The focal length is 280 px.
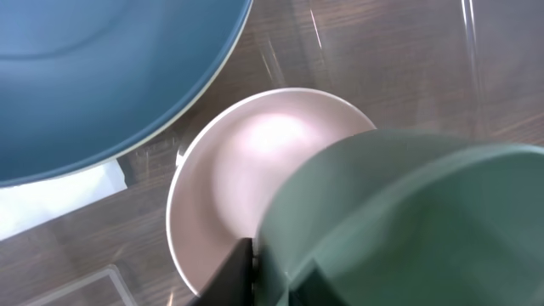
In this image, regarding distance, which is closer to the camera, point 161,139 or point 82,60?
point 82,60

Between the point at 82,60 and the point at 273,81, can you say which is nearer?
the point at 82,60

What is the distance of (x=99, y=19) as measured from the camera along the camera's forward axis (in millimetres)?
133

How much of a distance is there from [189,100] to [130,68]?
50 millimetres

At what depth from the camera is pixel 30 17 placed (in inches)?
4.98

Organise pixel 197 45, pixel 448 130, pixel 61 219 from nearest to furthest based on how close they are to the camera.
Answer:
pixel 197 45, pixel 61 219, pixel 448 130

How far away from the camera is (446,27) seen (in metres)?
0.220

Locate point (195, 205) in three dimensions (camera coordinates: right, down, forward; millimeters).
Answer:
(-44, 29, 158)

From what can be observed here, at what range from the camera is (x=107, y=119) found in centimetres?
11.8

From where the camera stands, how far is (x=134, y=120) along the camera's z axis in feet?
0.368

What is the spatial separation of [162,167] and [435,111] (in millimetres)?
215

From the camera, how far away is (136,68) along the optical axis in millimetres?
134

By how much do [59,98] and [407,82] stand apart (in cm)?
22.5

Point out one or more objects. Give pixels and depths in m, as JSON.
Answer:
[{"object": "white label", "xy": [51, 200], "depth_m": 0.147}, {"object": "pink bowl", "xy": [246, 170], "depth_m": 0.176}]

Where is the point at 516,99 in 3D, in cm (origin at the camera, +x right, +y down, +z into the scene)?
(22.8, -5.0, 25.6)

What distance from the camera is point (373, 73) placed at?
204mm

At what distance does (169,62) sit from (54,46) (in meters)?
0.058

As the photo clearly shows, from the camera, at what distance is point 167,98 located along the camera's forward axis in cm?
11.2
